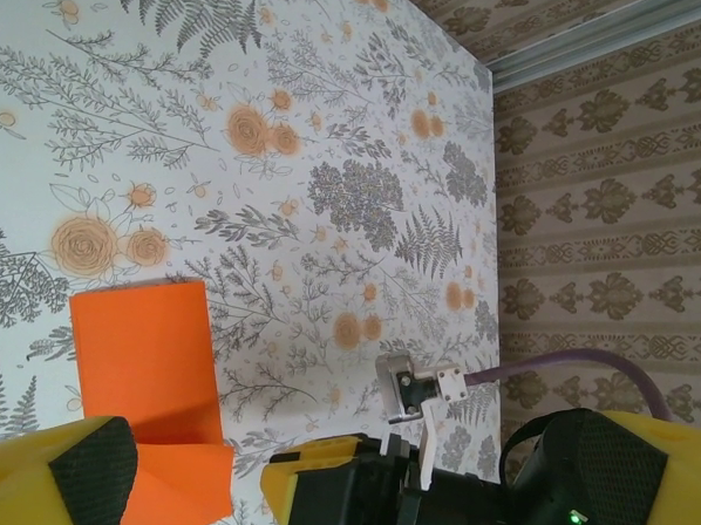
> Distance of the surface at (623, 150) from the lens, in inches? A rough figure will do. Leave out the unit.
27
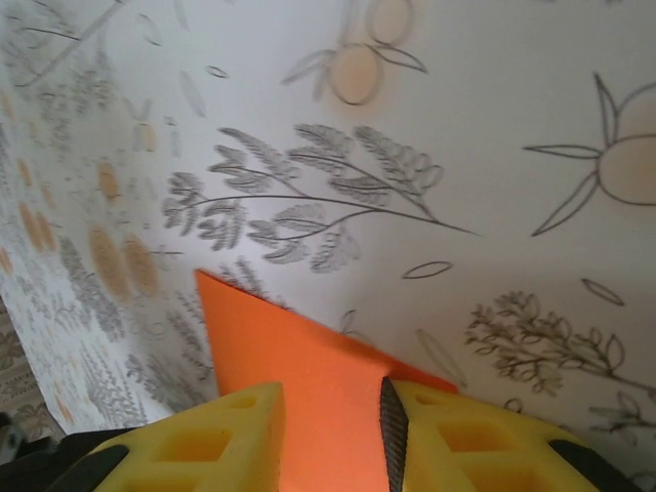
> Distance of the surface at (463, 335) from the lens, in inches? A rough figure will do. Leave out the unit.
3
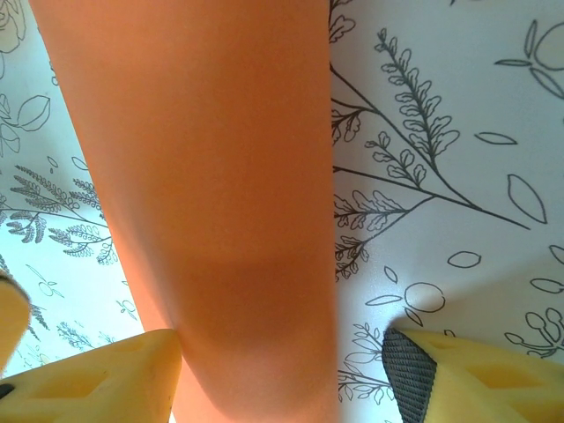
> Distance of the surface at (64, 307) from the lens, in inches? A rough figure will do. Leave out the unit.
6
